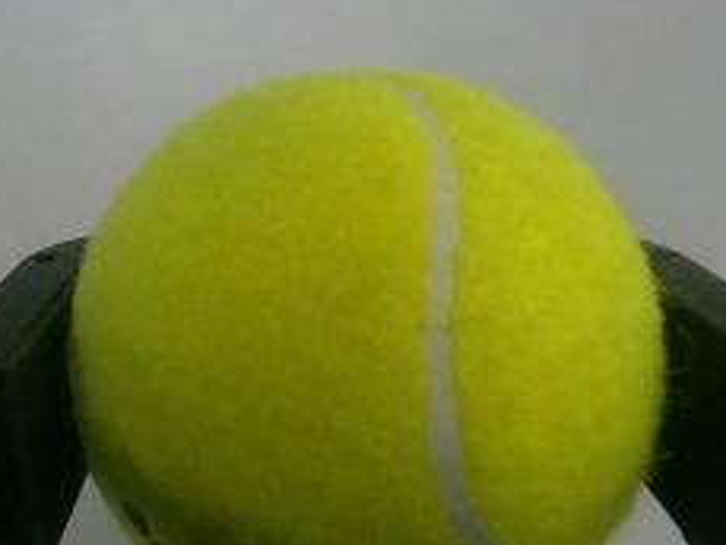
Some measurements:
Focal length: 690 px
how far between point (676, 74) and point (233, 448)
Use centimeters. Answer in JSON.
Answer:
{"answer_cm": 15}
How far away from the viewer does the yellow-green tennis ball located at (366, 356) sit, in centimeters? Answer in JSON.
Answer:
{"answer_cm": 6}
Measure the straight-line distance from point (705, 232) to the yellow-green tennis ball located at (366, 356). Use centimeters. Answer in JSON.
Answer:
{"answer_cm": 13}
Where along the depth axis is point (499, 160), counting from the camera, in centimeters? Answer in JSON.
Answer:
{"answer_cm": 7}
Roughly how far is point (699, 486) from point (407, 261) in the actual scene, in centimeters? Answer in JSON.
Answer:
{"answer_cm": 5}
